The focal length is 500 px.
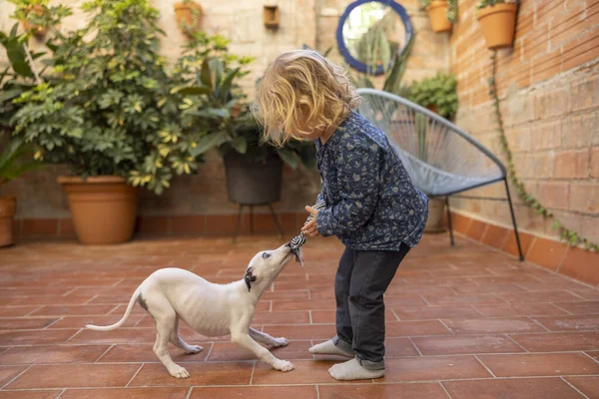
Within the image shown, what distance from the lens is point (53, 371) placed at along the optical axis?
1563 millimetres

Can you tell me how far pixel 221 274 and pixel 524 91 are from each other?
2.16 m

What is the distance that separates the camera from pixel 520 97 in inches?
125

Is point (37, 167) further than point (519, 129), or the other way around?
point (37, 167)

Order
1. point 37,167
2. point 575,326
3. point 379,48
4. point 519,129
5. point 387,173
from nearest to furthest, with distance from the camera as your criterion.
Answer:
point 387,173, point 575,326, point 519,129, point 37,167, point 379,48

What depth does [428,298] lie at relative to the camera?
231cm

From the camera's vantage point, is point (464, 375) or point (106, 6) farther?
point (106, 6)

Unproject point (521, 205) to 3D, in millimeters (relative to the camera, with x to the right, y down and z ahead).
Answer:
(1409, 41, 3188)

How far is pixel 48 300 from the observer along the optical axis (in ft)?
7.77

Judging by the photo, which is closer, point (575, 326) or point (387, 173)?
point (387, 173)

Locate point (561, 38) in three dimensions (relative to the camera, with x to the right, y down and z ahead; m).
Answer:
(1.41, -0.87, 2.70)

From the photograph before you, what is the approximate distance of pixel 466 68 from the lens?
4086 millimetres

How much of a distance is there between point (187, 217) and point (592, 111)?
3.24m

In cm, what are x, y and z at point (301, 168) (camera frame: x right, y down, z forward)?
(2, -28, 453)

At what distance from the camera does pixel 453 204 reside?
442cm

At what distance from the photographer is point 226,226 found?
4527mm

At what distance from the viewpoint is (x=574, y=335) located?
5.89 ft

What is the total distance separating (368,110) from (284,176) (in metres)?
1.64

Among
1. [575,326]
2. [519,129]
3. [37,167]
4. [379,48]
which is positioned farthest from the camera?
[379,48]

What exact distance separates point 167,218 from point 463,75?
2.83 metres

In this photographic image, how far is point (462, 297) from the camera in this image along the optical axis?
2.31 metres

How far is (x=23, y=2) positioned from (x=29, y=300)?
2.59 metres

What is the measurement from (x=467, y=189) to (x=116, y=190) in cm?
258
